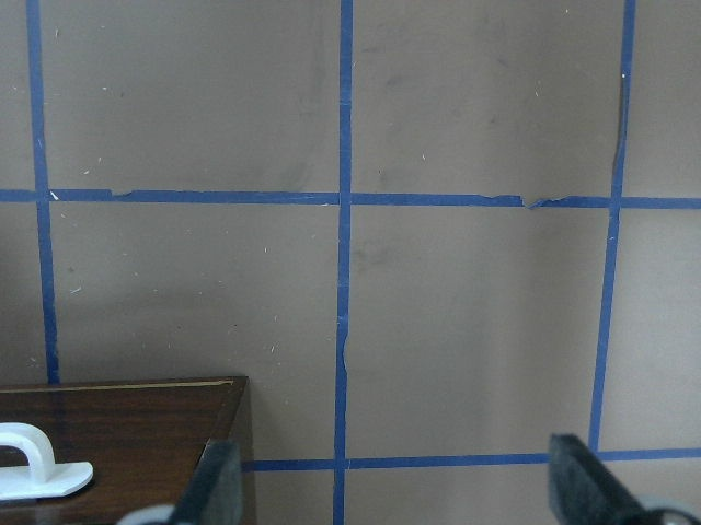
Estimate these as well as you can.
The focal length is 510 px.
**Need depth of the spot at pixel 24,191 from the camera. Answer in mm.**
408 millimeters.

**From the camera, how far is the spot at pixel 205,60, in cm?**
40.4 centimeters.

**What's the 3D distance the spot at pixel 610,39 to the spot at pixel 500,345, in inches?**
10.9 inches.

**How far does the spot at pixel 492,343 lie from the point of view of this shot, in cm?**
45.7 centimeters.

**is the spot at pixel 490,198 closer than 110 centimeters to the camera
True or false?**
True.

